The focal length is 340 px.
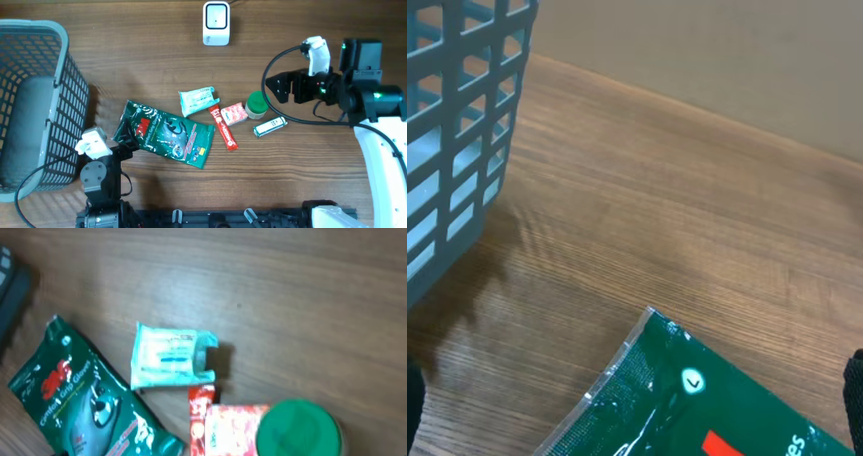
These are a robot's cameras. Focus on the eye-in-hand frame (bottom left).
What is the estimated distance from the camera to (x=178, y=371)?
1.217 feet

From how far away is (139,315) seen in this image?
47.7cm

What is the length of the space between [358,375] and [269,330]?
109 millimetres

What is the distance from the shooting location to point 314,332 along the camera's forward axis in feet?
1.164

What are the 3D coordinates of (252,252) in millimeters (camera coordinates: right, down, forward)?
(64, -113, 424)

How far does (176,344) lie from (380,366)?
0.714ft

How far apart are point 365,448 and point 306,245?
23.7 centimetres

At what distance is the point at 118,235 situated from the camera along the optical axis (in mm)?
552

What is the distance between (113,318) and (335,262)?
312 mm

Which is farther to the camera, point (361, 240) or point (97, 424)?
point (97, 424)

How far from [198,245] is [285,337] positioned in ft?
0.623

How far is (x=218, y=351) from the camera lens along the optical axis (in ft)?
1.318

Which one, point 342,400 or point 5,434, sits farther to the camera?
point 5,434

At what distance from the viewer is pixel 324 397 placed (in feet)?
1.080

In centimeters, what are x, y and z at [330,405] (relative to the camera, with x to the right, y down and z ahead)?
(12.8, 6.4, 32.4)

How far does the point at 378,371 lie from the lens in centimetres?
31.3

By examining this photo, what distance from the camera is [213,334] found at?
37.8 centimetres

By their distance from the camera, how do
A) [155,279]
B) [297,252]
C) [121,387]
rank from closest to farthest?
[297,252] < [121,387] < [155,279]

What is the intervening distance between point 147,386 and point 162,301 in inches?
4.83

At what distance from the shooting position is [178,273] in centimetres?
47.0

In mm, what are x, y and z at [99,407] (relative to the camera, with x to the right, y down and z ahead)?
(-132, 84, 439)

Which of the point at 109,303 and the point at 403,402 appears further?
the point at 109,303

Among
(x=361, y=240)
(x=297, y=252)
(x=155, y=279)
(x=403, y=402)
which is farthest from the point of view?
(x=155, y=279)
